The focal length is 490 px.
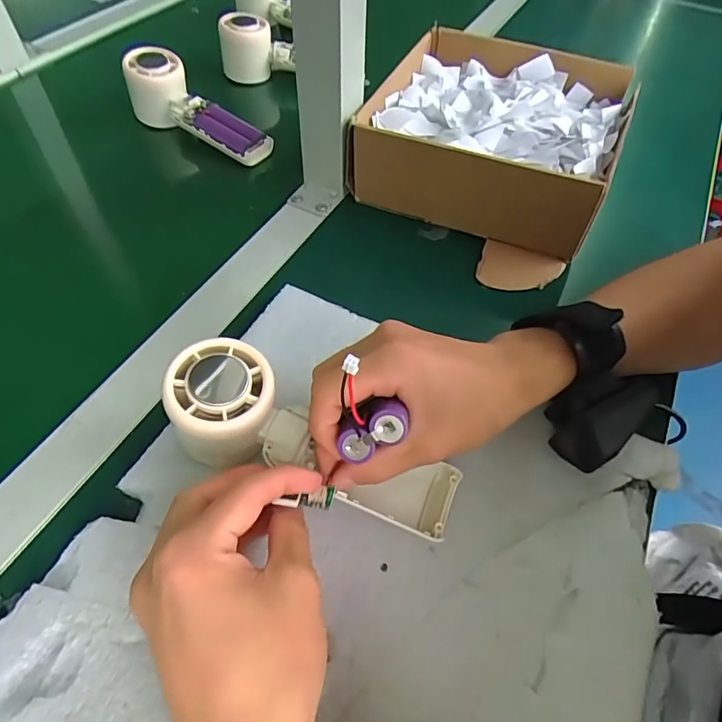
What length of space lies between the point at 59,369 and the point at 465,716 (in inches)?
24.06

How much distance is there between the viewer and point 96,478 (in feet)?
0.941

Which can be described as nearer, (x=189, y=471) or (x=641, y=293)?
(x=189, y=471)

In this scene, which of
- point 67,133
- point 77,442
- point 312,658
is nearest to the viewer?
point 312,658

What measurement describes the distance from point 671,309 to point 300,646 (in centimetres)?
27.9

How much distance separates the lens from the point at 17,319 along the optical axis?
590 mm

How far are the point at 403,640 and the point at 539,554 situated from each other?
8.6cm

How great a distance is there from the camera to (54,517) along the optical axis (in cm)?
27.6

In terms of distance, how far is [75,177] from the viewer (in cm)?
67.6

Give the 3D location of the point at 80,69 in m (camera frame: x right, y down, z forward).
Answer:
(-0.327, -0.341, 0.574)

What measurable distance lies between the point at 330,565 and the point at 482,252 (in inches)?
10.70

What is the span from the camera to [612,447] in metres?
0.273

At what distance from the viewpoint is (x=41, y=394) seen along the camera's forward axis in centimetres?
62.4

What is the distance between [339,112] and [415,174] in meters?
0.077

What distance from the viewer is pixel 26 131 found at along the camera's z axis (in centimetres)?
61.0

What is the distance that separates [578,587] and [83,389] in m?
0.622

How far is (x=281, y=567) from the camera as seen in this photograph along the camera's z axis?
0.198 metres

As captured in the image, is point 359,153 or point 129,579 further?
point 359,153

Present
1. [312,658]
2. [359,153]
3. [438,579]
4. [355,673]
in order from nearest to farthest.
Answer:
[312,658] < [355,673] < [438,579] < [359,153]

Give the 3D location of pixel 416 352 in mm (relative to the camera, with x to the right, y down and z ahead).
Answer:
(26, -4, 233)

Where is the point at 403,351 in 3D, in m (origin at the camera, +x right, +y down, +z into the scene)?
(0.020, -0.005, 0.231)

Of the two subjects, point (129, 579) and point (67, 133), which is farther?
point (67, 133)

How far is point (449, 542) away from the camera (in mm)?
266
